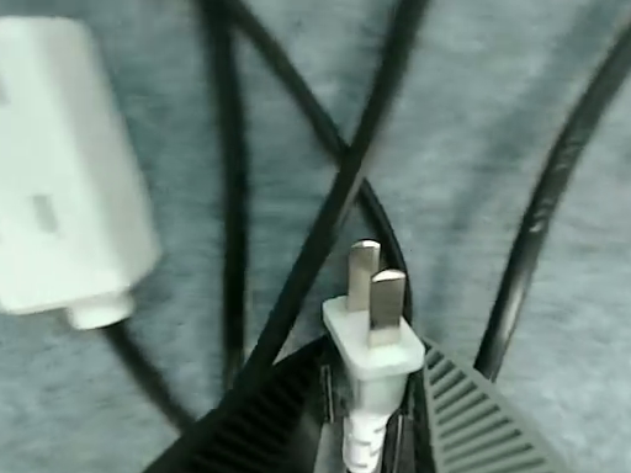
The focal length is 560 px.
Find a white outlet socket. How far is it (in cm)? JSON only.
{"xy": [51, 161], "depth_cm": 9.3}
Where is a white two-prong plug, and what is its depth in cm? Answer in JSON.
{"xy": [371, 334], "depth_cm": 10.7}
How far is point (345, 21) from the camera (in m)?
0.100
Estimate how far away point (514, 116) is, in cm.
10.5
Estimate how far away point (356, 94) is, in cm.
10.5
